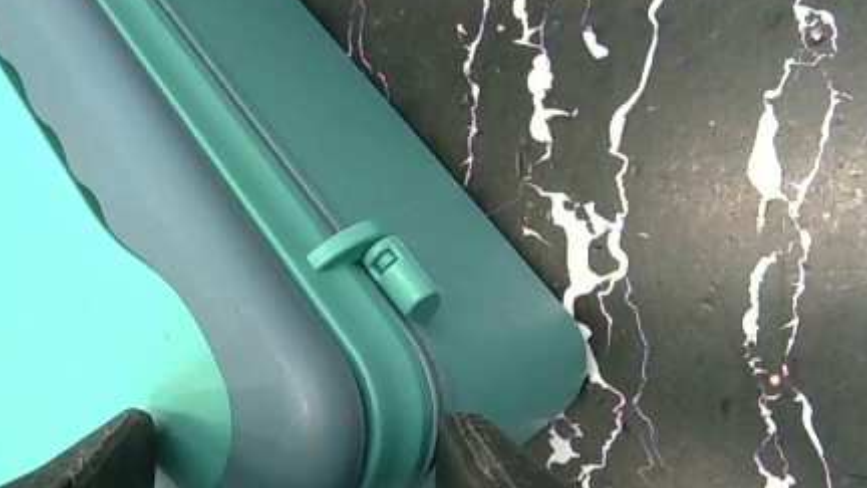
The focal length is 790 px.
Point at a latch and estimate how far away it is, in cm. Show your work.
Location: (364, 244)
Endpoints: (329, 237), (440, 294)
Span in the image = √((440 - 329)² + (294 - 237)²) = 125 px
True span ≈ 2.3 cm
Depth = focal length × true span / span in the image = 790 × 2.3 / 125 = 14.5 cm
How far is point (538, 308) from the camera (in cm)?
22.8
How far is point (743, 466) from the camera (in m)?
0.235
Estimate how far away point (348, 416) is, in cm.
13.1
